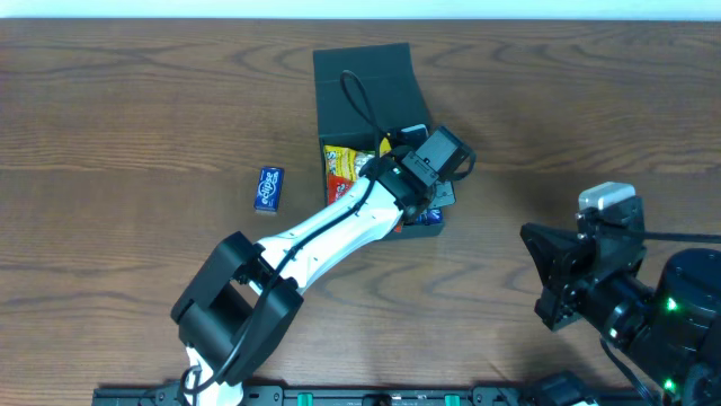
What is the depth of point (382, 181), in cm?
58.9
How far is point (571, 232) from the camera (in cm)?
49.9
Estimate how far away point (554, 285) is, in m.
0.449
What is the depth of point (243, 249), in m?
0.465
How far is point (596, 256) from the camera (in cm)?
46.1
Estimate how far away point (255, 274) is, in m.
0.486
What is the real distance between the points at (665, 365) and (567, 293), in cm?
8.9
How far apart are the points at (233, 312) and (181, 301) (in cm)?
4.9
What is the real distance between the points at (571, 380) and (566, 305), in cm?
29.7
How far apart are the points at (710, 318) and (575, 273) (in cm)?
12.4
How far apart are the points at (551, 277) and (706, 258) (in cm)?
15.5
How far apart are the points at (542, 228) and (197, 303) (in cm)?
34.5
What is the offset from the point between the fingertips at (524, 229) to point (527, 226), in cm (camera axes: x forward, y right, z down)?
-1.0, 0.0, -0.4
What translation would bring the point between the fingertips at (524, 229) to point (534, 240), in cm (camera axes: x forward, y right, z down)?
-0.7, 0.8, 1.1
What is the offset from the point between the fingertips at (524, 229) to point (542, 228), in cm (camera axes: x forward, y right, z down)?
-2.2, 1.1, -0.2
